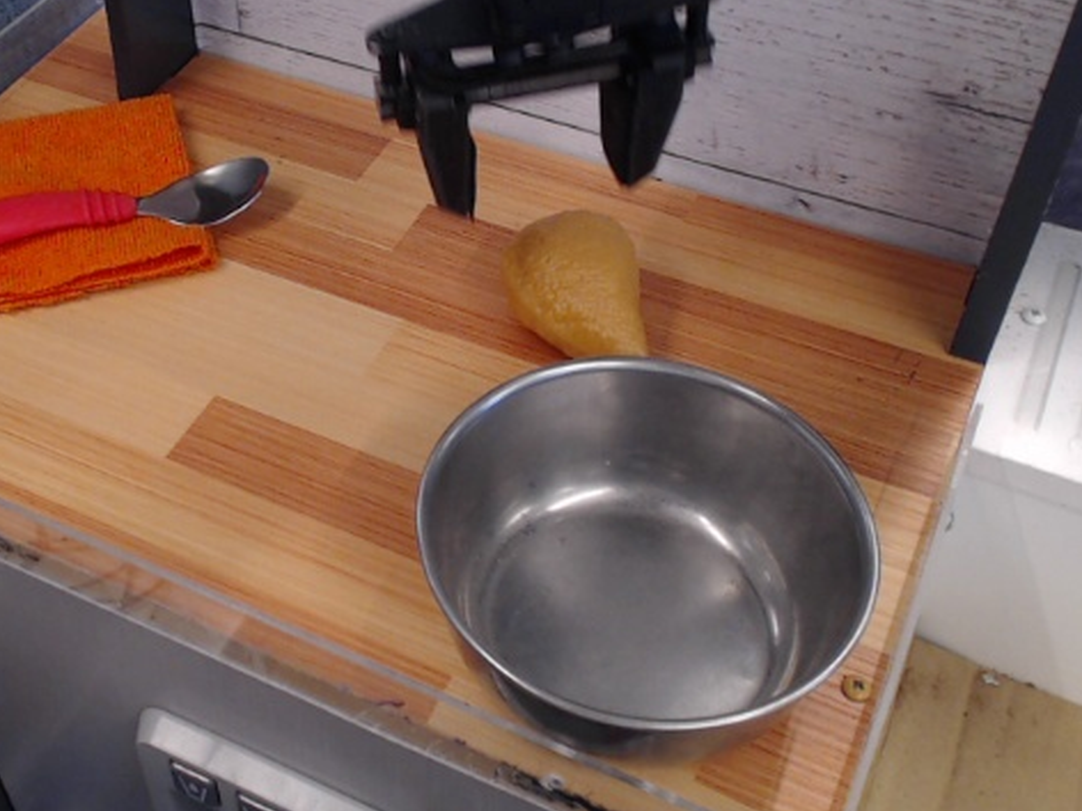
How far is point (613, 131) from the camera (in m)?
0.447
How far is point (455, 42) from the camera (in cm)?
39.0
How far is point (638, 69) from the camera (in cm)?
40.9
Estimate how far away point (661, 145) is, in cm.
42.9
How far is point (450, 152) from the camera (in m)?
0.412
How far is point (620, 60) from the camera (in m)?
0.412
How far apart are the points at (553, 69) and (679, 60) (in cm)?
3.6
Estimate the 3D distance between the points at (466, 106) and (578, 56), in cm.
3.9
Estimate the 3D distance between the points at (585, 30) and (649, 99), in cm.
3.4
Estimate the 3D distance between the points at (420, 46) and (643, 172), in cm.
9.0
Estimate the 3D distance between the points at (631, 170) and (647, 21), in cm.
4.8
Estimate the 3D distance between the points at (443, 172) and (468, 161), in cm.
0.8
